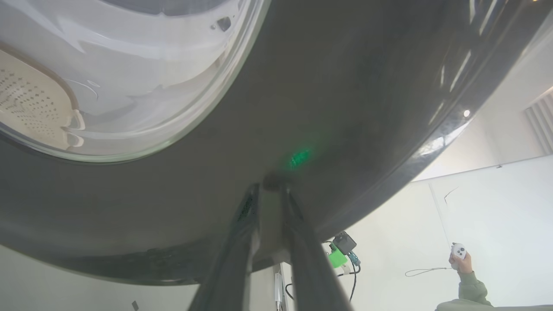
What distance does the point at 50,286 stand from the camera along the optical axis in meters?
0.37

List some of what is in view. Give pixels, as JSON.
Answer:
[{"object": "white controller", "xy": [458, 250]}, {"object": "door", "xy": [345, 107]}]
